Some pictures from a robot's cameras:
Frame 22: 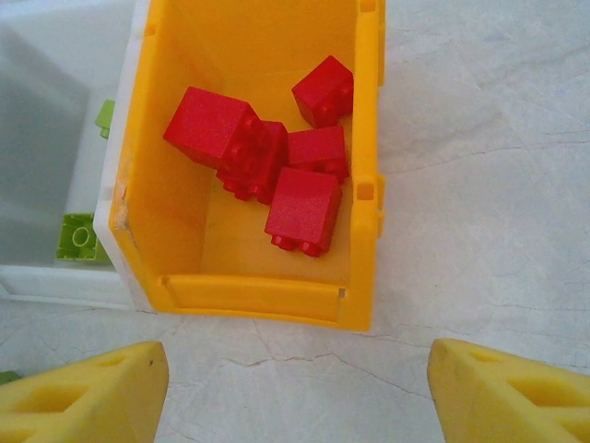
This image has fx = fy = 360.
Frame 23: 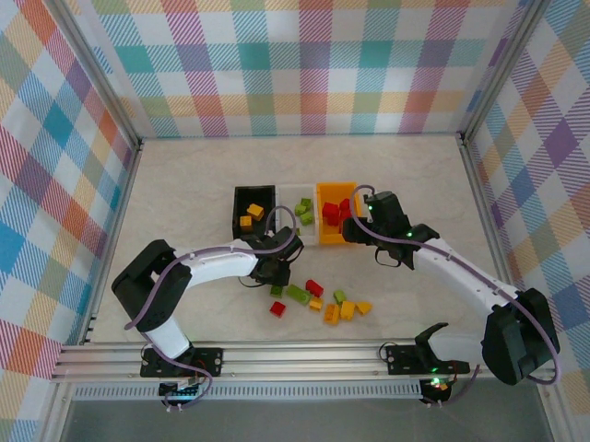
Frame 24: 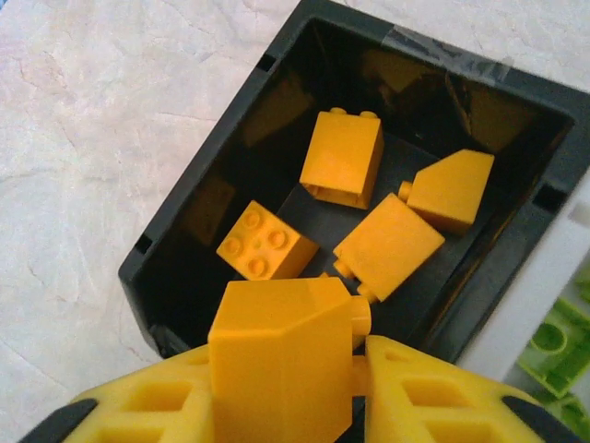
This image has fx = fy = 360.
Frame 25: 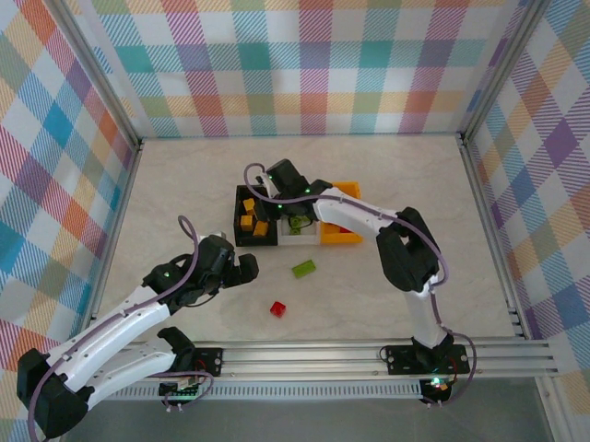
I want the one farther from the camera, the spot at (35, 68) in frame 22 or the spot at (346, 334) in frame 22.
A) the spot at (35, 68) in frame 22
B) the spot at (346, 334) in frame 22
A)
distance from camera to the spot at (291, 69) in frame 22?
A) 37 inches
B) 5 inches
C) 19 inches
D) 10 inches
D)
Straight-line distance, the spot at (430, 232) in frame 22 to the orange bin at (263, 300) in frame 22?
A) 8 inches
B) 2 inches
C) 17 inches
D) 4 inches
D)
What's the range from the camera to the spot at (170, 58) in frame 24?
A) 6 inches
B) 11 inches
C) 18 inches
B)
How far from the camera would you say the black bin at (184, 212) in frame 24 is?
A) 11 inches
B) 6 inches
B)
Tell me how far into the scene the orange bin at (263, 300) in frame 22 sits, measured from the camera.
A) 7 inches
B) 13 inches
A)
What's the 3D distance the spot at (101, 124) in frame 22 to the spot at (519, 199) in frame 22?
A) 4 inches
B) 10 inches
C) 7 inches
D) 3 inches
B)
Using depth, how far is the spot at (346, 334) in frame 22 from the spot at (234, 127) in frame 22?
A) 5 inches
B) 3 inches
A)
